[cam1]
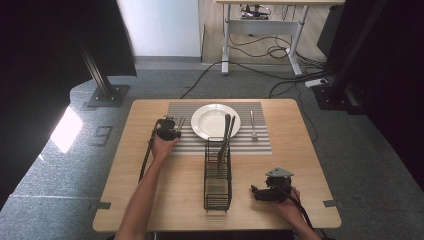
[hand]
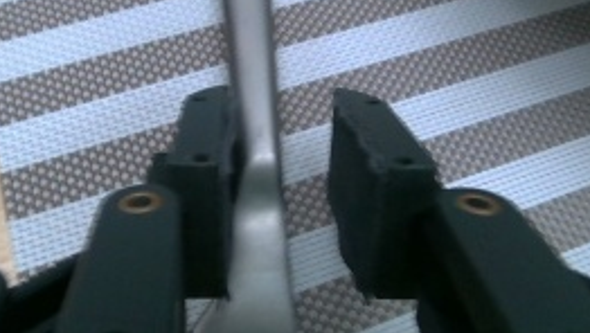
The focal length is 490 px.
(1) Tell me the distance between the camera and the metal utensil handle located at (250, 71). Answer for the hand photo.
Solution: roughly 106 mm
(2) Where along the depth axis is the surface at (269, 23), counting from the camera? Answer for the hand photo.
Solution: roughly 113 mm
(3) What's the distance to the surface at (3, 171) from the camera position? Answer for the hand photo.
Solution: roughly 104 mm
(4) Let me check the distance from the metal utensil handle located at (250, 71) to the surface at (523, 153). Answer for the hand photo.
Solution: roughly 68 mm
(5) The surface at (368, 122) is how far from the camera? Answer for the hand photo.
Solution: roughly 87 mm
